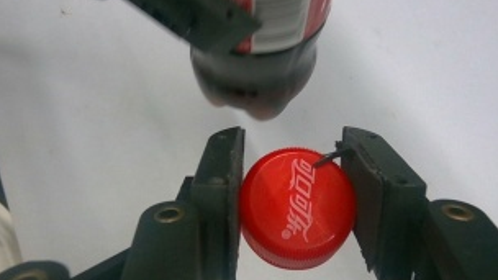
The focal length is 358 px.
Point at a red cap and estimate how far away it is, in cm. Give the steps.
Pixel: (296, 206)
Opposite edges: (297, 147), (297, 269)
Size in pixels = 269 − 147 = 122 px
True size ≈ 2.6 cm
Distance from the camera = focal length × true size / size in pixels = 358 × 2.6 / 122 = 7.6 cm
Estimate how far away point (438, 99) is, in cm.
28.3
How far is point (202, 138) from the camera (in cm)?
27.1
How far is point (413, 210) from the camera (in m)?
0.066
